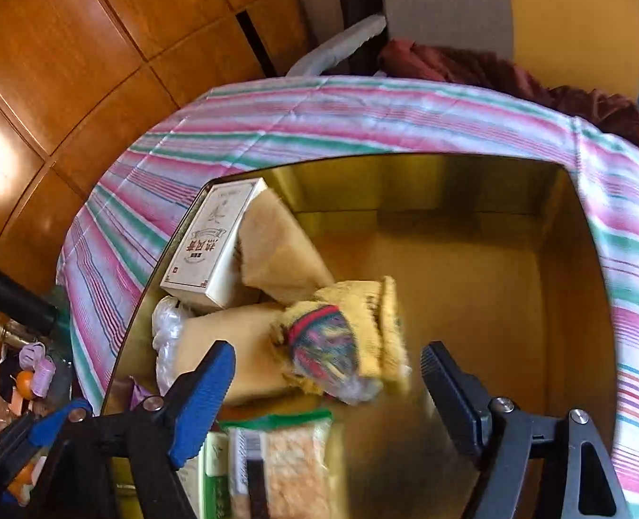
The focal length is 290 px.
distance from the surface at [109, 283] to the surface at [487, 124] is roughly 470 mm
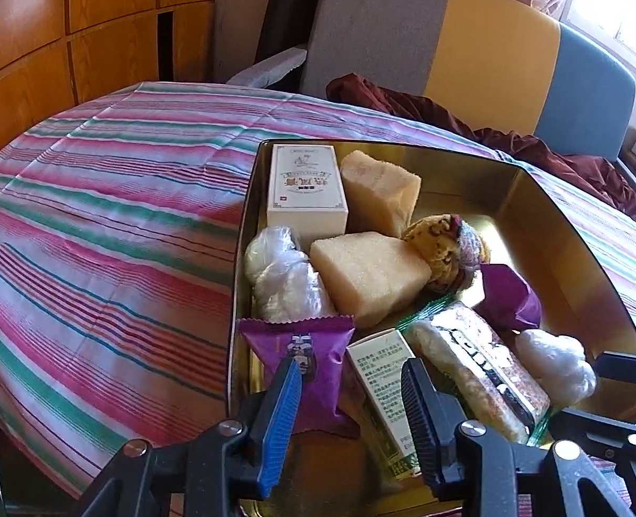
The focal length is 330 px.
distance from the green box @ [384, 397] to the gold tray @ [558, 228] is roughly 239 mm
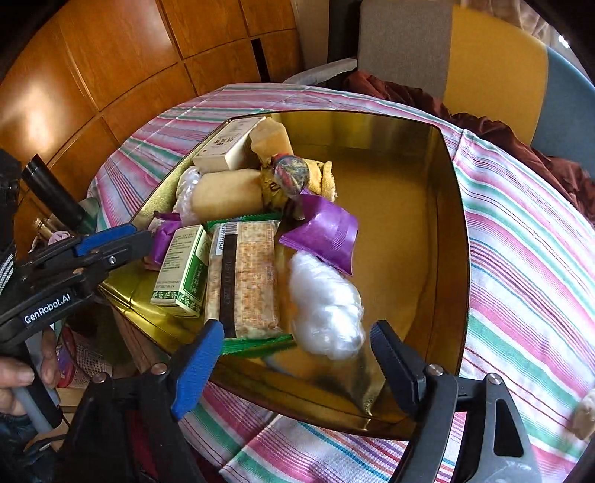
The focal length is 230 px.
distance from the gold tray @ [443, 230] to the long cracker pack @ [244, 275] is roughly 160 mm
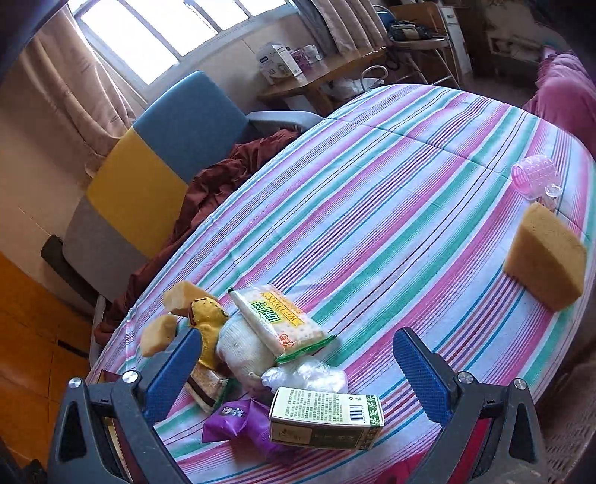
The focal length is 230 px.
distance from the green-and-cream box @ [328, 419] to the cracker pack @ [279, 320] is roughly 99 mm
